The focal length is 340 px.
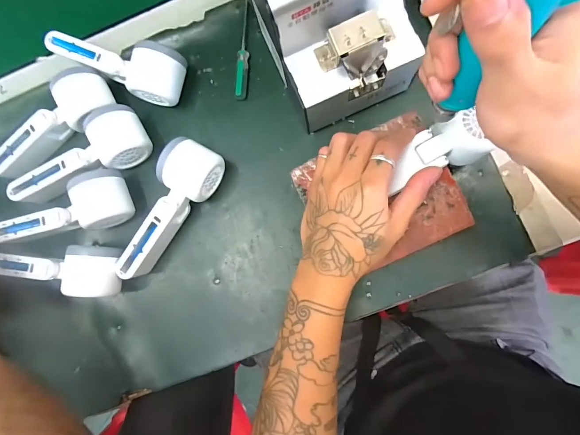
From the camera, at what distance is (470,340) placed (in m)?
0.47

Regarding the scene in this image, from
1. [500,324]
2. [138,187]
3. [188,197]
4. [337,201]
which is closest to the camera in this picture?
[337,201]

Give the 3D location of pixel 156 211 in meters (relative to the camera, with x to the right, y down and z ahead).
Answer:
(-0.144, -0.006, 0.369)

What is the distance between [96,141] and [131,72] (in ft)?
0.29

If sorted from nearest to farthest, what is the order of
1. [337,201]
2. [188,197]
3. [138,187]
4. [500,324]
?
[337,201] → [188,197] → [138,187] → [500,324]

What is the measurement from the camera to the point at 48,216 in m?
0.38

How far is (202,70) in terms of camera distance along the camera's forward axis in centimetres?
42.0

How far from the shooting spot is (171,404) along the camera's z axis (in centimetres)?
48.7

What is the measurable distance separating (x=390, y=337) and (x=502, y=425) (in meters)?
0.22

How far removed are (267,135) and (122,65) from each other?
0.602ft

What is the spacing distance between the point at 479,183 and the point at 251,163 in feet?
0.85

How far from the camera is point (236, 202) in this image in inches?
16.04

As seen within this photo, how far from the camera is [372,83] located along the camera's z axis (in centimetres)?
33.1

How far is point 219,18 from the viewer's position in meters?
0.42

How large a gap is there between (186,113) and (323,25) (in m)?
0.20

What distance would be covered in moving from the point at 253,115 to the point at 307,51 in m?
0.11

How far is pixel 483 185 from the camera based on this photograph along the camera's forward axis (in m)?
0.38

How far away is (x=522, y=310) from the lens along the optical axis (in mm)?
491

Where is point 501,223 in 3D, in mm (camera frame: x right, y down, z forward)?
(231, 7, 372)

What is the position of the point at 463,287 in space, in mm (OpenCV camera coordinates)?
(262, 106, 515)

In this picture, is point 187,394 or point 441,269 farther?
point 187,394

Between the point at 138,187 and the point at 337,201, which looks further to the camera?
the point at 138,187

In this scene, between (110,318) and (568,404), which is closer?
(568,404)
